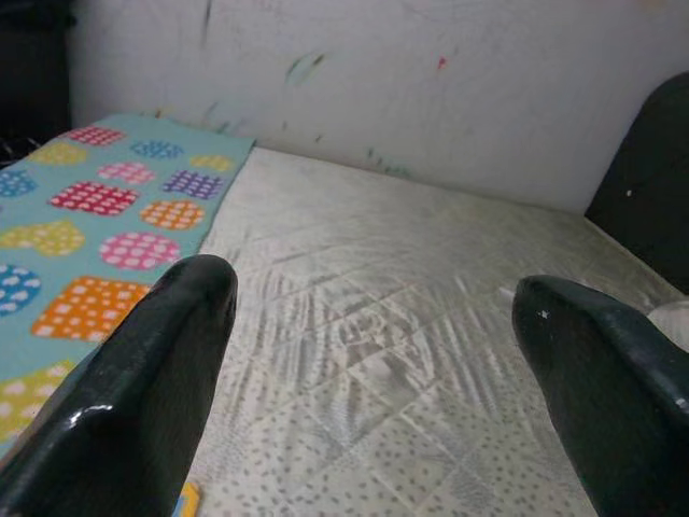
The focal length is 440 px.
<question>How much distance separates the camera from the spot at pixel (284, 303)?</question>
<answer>around 739 millimeters</answer>
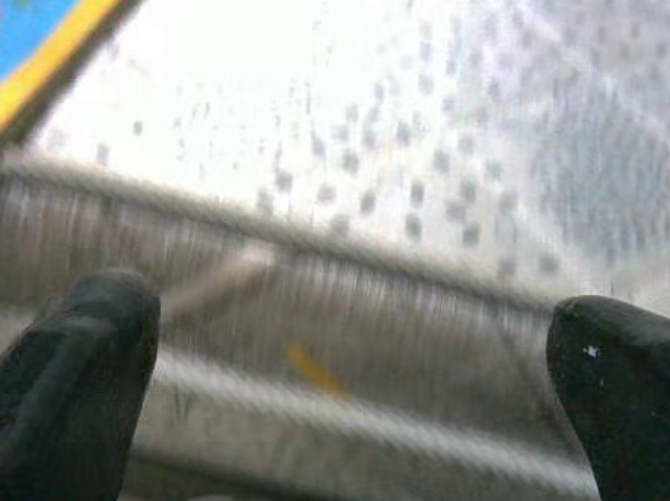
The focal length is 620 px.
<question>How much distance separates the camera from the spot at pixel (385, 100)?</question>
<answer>around 277 millimeters</answer>
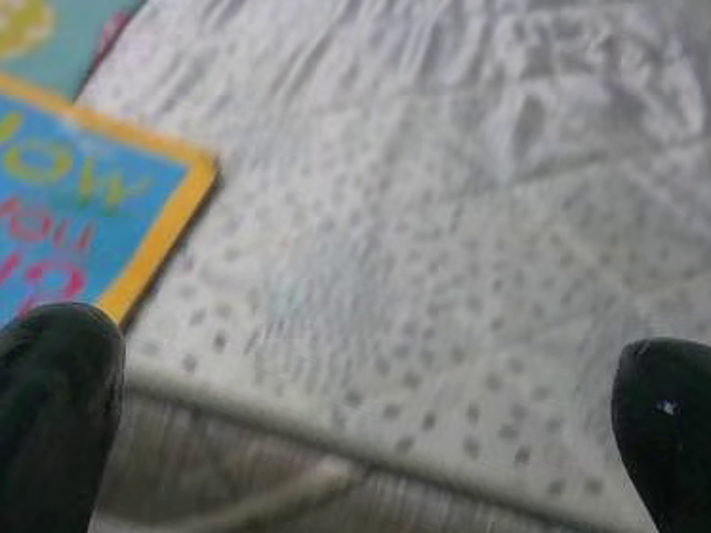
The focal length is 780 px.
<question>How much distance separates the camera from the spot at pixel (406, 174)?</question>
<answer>around 450 millimeters</answer>
